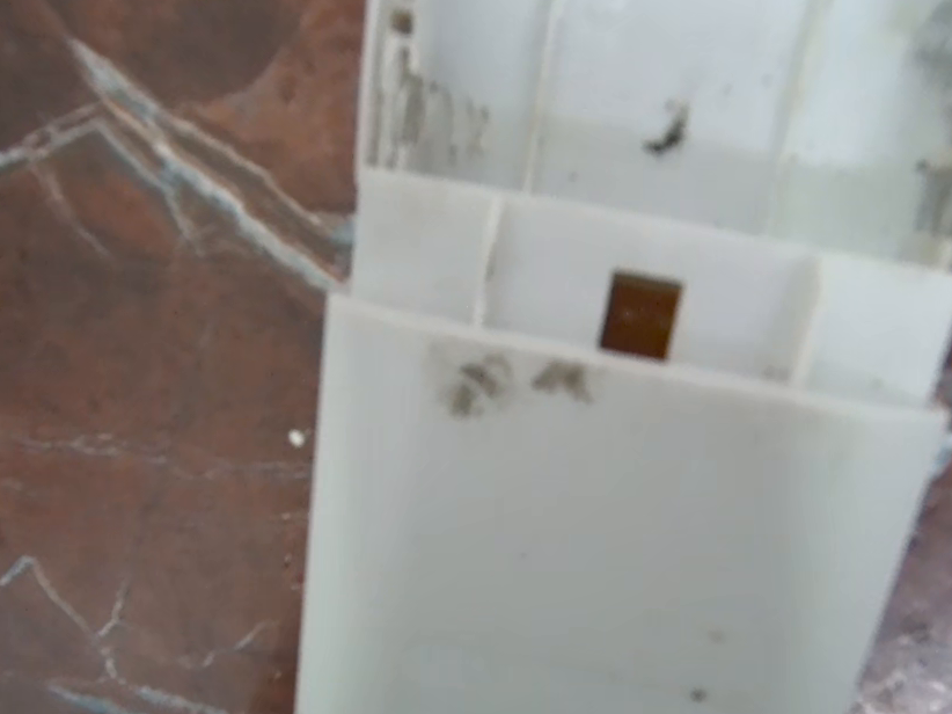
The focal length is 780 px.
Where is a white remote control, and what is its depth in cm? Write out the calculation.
Pixel: (597, 672)
Edge pixels: (315, 446), (907, 541)
Apparent size = √((907 - 315)² + (541 - 446)²) = 600 px
Real size ≈ 5.2 cm
Depth = focal length × real size / apparent size = 780 × 5.2 / 600 = 6.8 cm
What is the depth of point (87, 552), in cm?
9.6
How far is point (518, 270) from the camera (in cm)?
6.4
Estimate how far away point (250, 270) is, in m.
0.083
